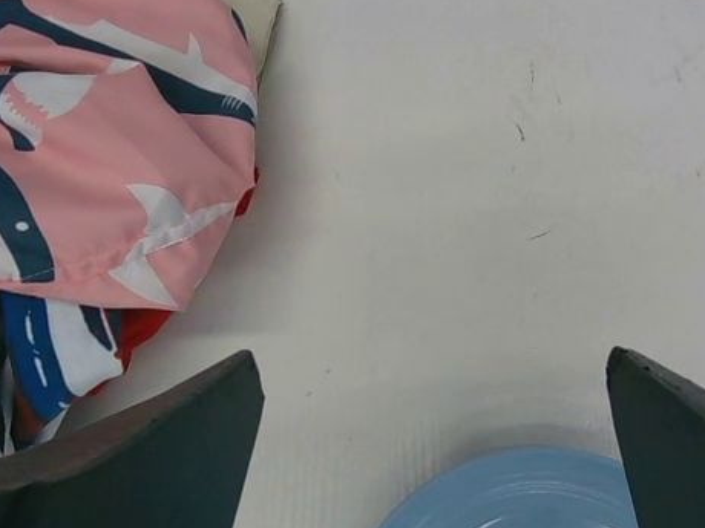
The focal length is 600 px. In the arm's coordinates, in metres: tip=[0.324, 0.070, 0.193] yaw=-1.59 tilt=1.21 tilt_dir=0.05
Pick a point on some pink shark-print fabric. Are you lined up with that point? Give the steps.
Pink shark-print fabric: pixel (88, 118)
Where the gripper would land if lowered straight down: (498, 430)
Error right in the picture: about -0.154 m
Error up in the picture: about 0.117 m
Picture right, in the arm's axes = (cos(yaw), sin(yaw)) = (cos(-1.59), sin(-1.59)) = (-0.019, -1.000)
Picture up, in the arm's axes = (-sin(yaw), cos(yaw)) = (1.000, -0.019)
Move = error right * picture right + error up * picture up = -0.154 * (-0.019, -1.000) + 0.117 * (1.000, -0.019) = (0.120, 0.152) m
Goal = tip + move = (0.324, 0.070) + (0.120, 0.152) = (0.444, 0.222) m
Length of the move = sqrt(0.120^2 + 0.152^2) = 0.194 m
Lined up (within 0.02 m)? 0.194 >= 0.02, so no
